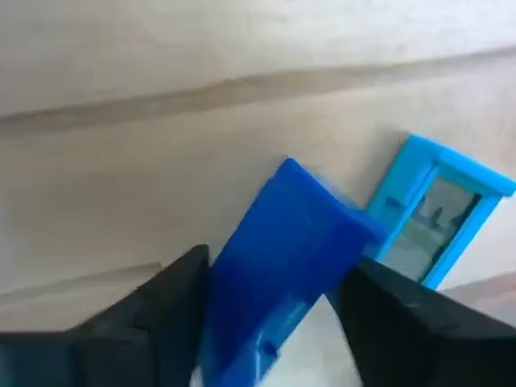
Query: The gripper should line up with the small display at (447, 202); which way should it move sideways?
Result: right
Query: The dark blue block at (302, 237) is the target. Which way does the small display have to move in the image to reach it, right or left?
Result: left
